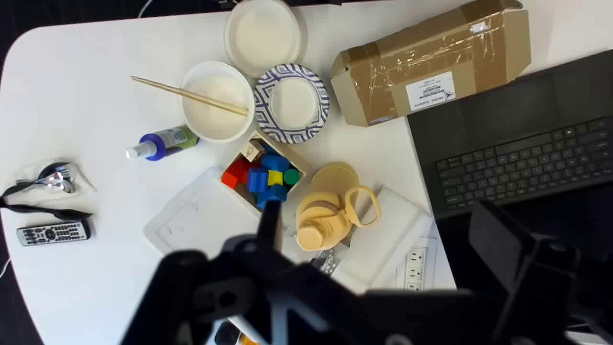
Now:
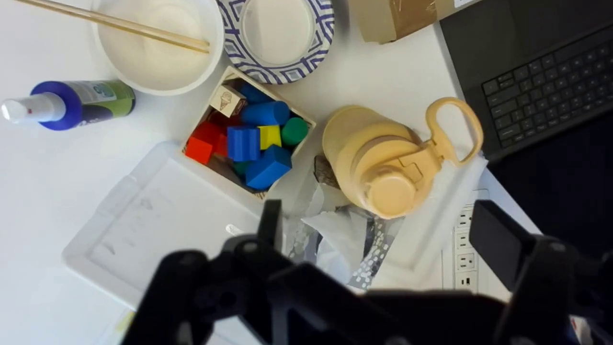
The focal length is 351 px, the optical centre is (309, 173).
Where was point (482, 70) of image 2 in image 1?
[436, 152]
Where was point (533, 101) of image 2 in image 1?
[475, 180]
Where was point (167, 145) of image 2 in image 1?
[214, 170]
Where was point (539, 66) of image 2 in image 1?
[482, 155]
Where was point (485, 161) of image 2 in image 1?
[431, 217]
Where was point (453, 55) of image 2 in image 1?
[415, 139]
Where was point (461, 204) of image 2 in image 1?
[412, 243]
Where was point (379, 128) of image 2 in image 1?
[322, 194]
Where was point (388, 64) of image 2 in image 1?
[367, 138]
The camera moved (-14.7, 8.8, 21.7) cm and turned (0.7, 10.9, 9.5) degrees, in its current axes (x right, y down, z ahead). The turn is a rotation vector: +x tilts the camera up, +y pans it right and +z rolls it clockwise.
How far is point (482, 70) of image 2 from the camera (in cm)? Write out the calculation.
Same point in image 1: (436, 152)
Lens distortion: small
With the camera's turn undone = (436, 152) rotated by (-0.7, -10.9, -9.5) degrees = (360, 143)
Parallax in x = 360 - 482 = -122 px
Pixels from centre = 360 - 309 = 51 px
Depth = (focal length × move right - pixels from centre × move ahead) / parallax = (351 × (-14.7) - 51 × 21.7) / (-122) = (-5159.7 - 1106.7) / (-122) = -6266.4 / (-122) = 51.4 cm
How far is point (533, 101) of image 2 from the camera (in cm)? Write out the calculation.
Same point in image 1: (475, 180)
Lens distortion: small
With the camera's turn undone = (475, 180) rotated by (-0.7, -10.9, -9.5) degrees = (399, 163)
Parallax in x = 399 - 533 = -134 px
Pixels from centre = 399 - 309 = 90 px
Depth = (focal length × move right - pixels from centre × move ahead) / parallax = (351 × (-14.7) - 90 × 21.7) / (-134) = (-5159.7 - 1953) / (-134) = -7112.7 / (-134) = 53.1 cm
